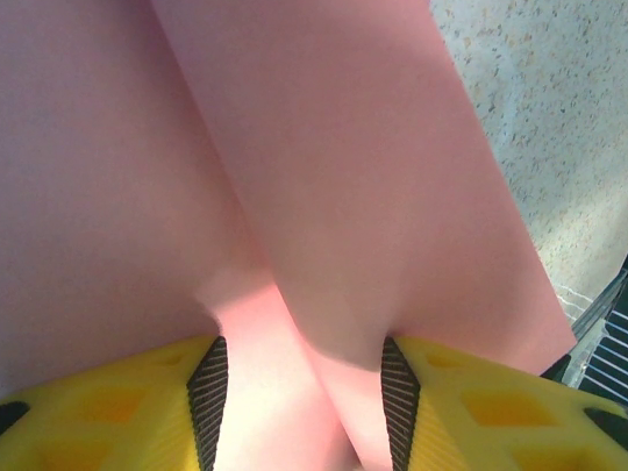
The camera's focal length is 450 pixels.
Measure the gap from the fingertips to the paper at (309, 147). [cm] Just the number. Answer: 4.5
